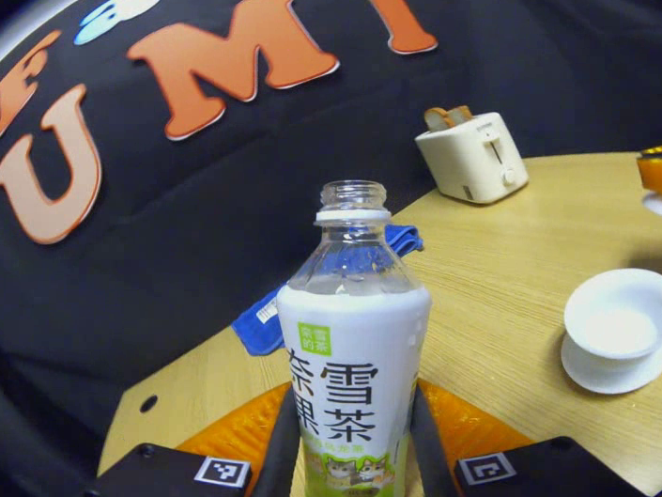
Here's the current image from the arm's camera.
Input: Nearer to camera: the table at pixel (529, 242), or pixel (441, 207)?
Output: the table at pixel (529, 242)
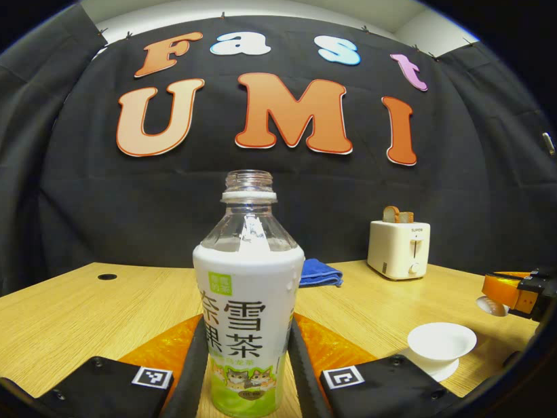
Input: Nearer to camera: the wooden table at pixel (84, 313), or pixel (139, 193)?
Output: the wooden table at pixel (84, 313)
